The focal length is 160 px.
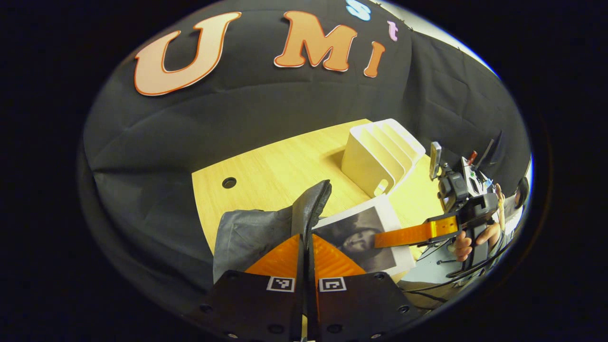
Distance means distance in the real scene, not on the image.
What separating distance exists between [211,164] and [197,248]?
0.400 m

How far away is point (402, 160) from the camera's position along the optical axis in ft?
1.723

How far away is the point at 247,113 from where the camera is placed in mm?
497

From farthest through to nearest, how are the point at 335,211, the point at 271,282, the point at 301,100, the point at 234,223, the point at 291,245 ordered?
the point at 301,100
the point at 335,211
the point at 234,223
the point at 291,245
the point at 271,282

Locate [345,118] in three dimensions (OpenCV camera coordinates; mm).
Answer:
(268, -408, 876)

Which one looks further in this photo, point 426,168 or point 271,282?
point 426,168

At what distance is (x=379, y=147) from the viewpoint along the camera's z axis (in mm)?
491

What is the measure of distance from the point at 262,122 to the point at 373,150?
1.501 feet

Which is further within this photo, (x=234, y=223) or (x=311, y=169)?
(x=311, y=169)

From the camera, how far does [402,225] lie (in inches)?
17.26

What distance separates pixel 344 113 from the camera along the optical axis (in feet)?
2.726

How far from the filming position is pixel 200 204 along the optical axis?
0.451 metres

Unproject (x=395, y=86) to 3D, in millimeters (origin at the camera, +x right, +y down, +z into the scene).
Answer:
(746, -814, 843)

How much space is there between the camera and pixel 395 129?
1.865ft

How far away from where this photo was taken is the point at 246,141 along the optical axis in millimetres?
604

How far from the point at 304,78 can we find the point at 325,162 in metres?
0.418

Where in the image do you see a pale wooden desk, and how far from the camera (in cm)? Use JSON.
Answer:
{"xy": [280, 166], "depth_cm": 61.1}

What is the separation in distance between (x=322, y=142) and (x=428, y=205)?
24.80 inches
